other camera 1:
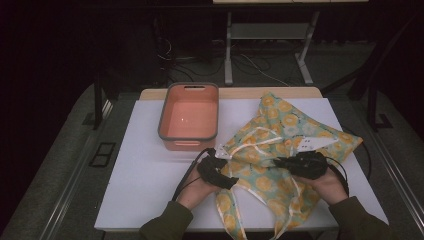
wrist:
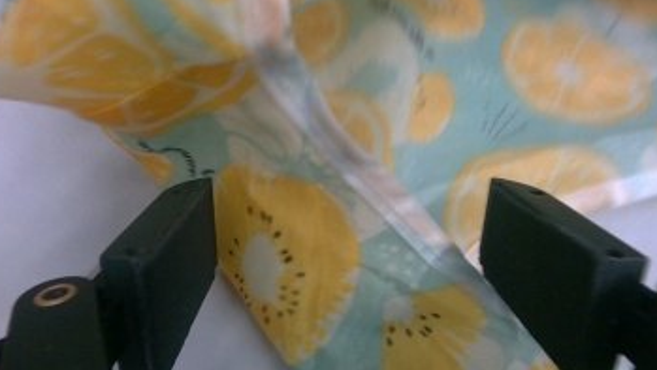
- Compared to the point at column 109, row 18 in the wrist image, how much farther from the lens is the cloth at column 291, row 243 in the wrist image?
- 22 millimetres
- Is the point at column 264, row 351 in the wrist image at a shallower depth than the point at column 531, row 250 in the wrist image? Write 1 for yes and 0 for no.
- 0
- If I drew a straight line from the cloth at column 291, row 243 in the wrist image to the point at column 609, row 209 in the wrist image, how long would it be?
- 93 millimetres
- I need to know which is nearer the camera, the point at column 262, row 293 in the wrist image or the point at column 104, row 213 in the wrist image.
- the point at column 262, row 293 in the wrist image
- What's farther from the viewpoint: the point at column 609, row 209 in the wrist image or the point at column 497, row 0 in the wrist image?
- the point at column 497, row 0 in the wrist image
